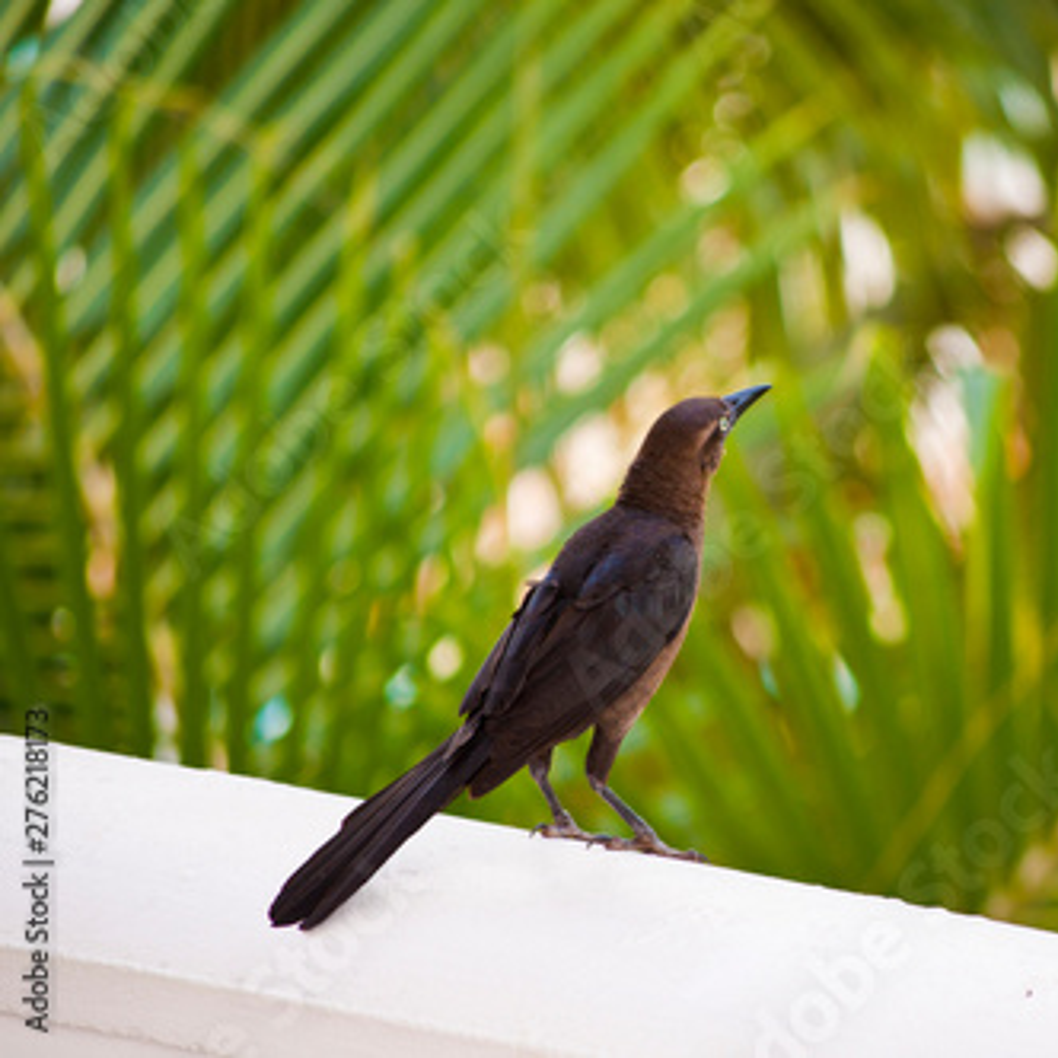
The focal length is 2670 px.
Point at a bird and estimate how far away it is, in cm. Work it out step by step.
Position in the image: (562, 661)
Endpoints: (307, 928), (766, 387)
Apparent span = sqrt((766 - 307)^2 + (928 - 387)^2) = 709 px
Real span ≈ 30.0 cm
Depth = focal length * real span / apparent span = 2670 * 30.0 / 709 = 113.0 cm
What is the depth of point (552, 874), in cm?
115.9
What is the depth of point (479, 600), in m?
1.403
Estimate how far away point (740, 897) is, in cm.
113.3
